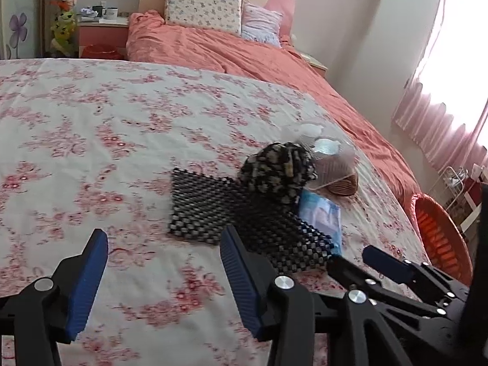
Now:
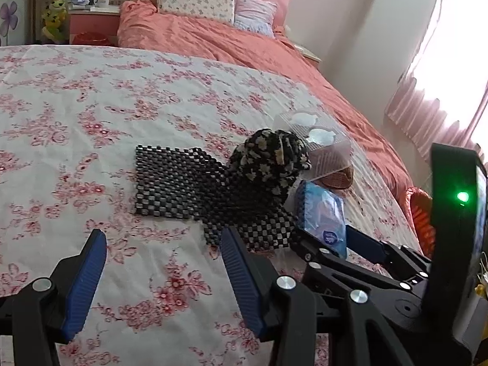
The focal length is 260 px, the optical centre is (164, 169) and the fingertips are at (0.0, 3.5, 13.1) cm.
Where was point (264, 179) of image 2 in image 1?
[275, 190]
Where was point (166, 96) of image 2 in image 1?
[179, 109]
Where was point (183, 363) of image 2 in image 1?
[199, 358]
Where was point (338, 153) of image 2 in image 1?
[343, 161]
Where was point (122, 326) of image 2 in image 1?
[142, 324]
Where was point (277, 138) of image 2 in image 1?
[287, 152]
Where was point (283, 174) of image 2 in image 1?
[292, 184]
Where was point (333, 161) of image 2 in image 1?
[338, 169]
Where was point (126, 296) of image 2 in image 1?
[145, 297]
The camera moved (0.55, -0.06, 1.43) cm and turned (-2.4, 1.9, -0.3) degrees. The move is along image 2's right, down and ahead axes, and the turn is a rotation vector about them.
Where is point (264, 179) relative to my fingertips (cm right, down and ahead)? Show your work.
Same point in image 1: (275, 190)
Lens distortion: small
Without the rotation = (275, 190) rotated by (2.4, -1.9, 0.3) degrees = (265, 179)
Shift in x = 265 − 264 = 1 px, too small to triangulate
Estimated depth ≈ 19.9 cm
Right of the camera ≈ 8.0 cm
Down from the camera ≈ 0.8 cm
Offset = (right, down, depth) − fingertips = (8.0, 0.8, 19.9) − (0.0, 3.5, 13.1) = (8.0, -2.7, 6.8) cm
Between the fingers? no
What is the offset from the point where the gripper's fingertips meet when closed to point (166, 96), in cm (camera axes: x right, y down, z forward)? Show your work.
Same point in image 1: (179, 109)
Lens distortion: small
Without the rotation = (179, 109) rotated by (2.4, -1.9, 0.3) degrees = (171, 98)
Shift in x = 171 − 166 = 5 px, too small to triangulate
Estimated depth ≈ 32.2 cm
Right of the camera ≈ 0.3 cm
Down from the camera ≈ -9.3 cm
Offset = (right, down, depth) − fingertips = (0.3, -9.3, 32.2) − (0.0, 3.5, 13.1) = (0.3, -12.8, 19.1) cm
Between the fingers? no
